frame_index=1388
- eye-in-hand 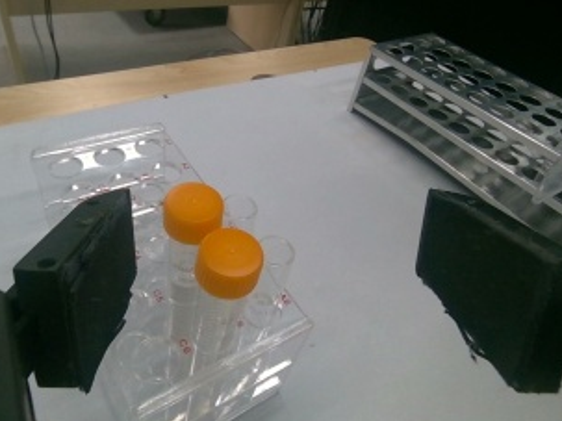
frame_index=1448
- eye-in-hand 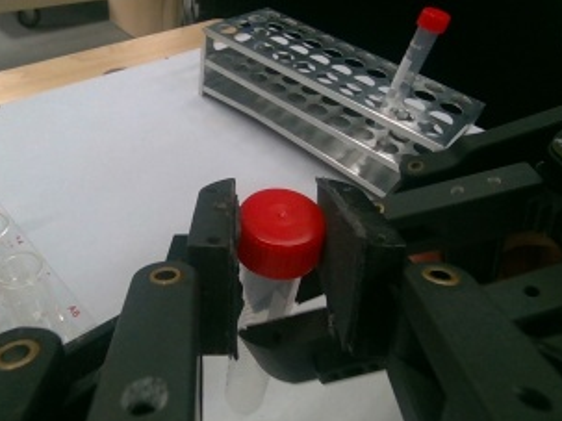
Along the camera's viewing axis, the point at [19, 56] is 1.67 m out.
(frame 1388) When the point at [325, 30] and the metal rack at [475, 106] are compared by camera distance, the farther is the point at [325, 30].
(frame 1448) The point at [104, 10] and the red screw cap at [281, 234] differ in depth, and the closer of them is the red screw cap at [281, 234].
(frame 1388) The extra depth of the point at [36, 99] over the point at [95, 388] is 0.19 m.
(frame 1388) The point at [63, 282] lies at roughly 0.06 m from the camera.
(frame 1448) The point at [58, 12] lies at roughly 2.06 m from the camera.
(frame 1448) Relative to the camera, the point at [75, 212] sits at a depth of 0.28 m.
